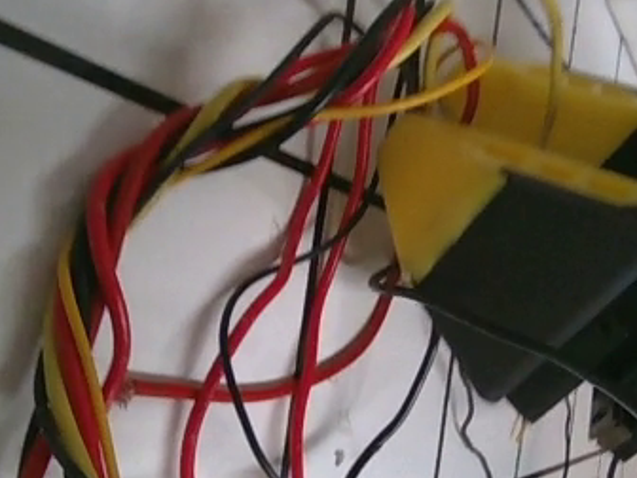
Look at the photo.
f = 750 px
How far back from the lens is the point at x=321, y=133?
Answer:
19.0cm.
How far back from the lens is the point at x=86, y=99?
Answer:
12.9cm.
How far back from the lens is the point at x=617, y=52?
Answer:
44.8cm.
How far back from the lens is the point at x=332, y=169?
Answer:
19.5cm.
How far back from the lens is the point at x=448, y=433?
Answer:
27.4cm.
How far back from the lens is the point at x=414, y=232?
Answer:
17.3cm.
